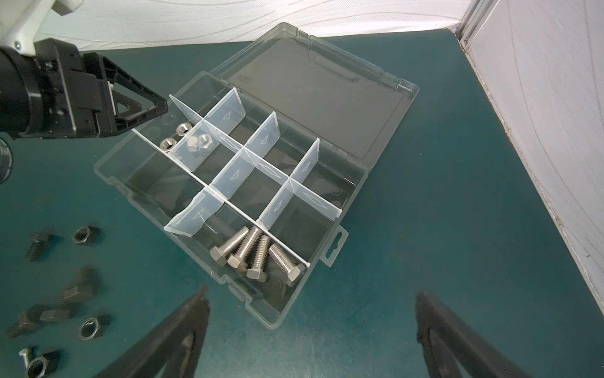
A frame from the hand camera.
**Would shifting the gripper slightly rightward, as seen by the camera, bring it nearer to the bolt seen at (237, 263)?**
no

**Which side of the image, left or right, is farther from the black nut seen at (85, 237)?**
right

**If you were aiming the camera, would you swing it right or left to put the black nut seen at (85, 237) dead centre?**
left

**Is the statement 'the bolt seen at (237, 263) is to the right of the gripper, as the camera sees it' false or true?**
false

